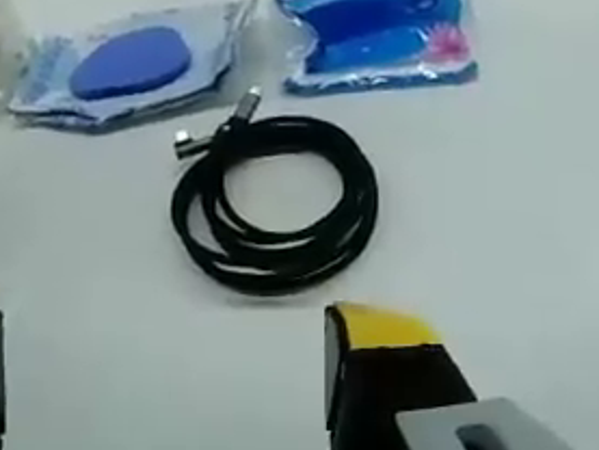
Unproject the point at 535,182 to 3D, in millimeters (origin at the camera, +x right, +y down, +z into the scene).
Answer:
(124, -13, 216)

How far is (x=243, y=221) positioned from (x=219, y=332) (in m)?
0.055

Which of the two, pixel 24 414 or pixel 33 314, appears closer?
pixel 24 414

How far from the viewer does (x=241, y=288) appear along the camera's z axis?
218mm

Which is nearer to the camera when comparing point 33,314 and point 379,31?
point 33,314

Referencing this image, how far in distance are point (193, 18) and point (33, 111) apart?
15.5 cm

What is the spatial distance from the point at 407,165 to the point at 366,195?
0.034 meters

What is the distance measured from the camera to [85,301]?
227 millimetres

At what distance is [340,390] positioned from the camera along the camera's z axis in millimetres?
95

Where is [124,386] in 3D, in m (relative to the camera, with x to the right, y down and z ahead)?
(-0.076, 0.080, 0.198)

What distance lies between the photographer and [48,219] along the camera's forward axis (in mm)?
265

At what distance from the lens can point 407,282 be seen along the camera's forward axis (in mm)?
205

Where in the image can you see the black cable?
(277, 197)

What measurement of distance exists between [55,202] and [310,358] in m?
0.197

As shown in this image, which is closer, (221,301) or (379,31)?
(221,301)

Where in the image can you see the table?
(584,171)

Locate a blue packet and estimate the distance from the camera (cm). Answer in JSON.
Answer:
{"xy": [379, 24], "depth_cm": 27.9}

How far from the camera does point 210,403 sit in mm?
190

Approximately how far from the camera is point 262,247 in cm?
22.3

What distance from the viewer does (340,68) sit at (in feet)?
0.920
